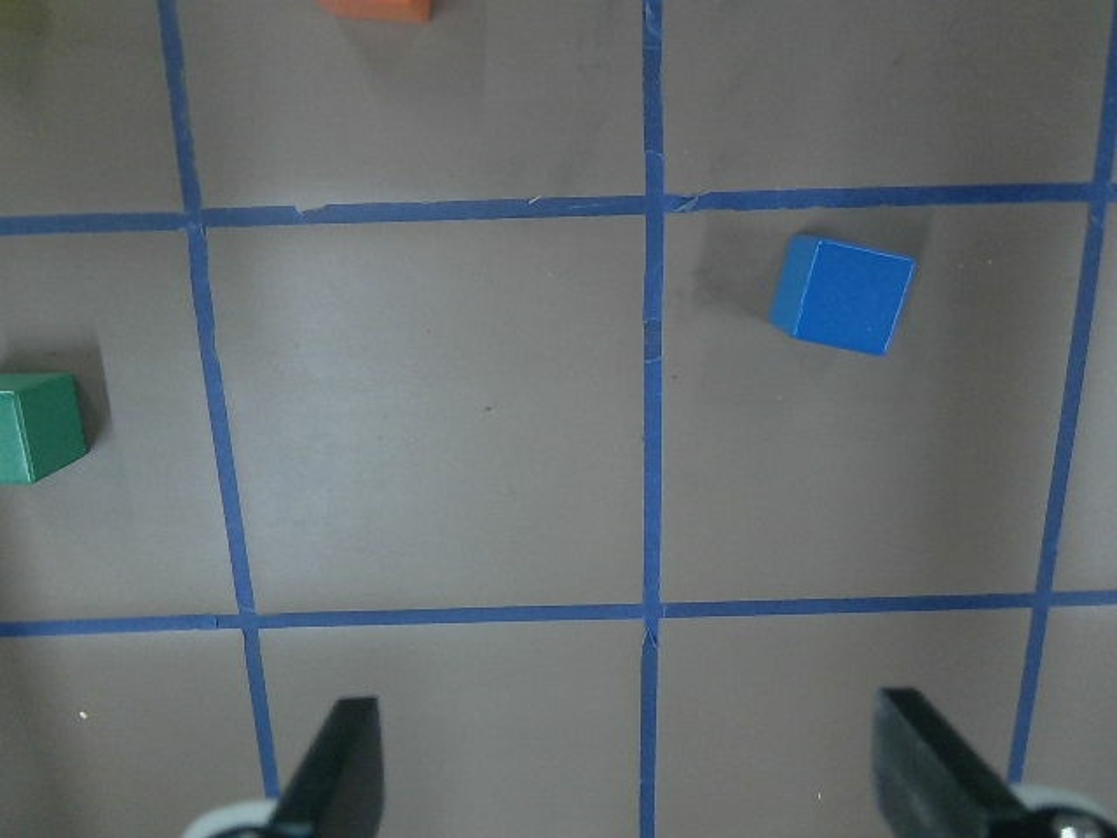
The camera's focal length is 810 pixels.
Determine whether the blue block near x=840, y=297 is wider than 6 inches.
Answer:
Nope.
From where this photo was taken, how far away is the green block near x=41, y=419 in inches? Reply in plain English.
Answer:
About 16.8 inches from the camera.
